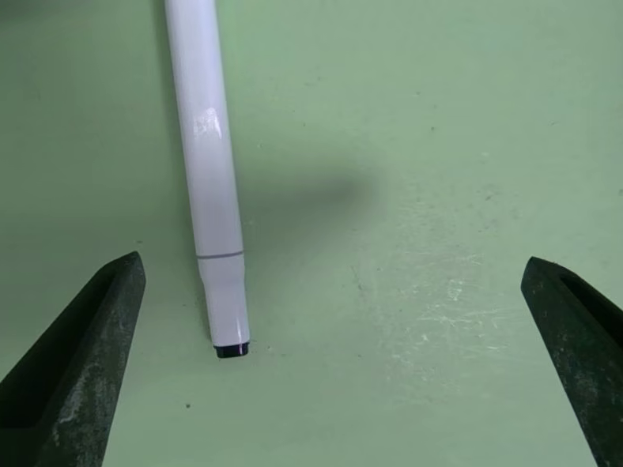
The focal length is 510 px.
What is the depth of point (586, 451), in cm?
21.6
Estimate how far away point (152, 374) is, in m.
0.192
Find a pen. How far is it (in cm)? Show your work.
Location: (207, 175)
Edge pixels: (186, 180), (234, 174)
Span in the image = √((234 - 186)² + (180 - 174)²) = 48 px
Real span ≈ 1.6 cm
Distance from the camera = focal length × real span / span in the image = 510 × 1.6 / 48 = 17.0 cm
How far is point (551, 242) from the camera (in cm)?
19.5
